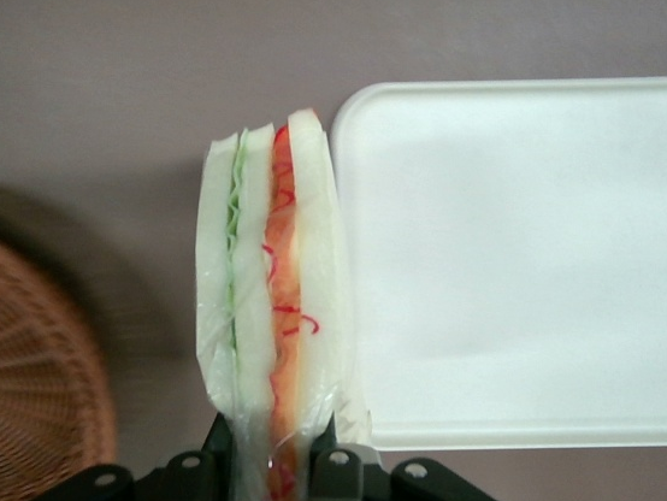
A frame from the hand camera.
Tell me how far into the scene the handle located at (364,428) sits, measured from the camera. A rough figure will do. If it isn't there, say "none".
none
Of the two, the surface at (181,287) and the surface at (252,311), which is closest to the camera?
the surface at (252,311)
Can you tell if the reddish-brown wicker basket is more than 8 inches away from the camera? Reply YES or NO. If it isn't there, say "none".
YES
